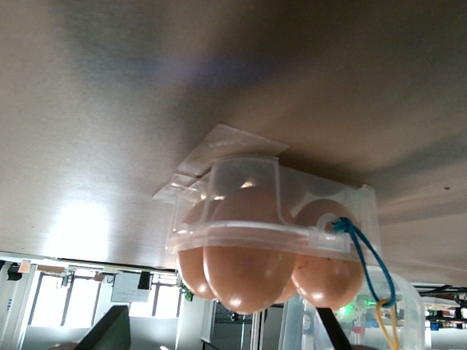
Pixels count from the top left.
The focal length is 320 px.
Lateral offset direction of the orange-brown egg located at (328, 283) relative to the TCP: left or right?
My answer: right.

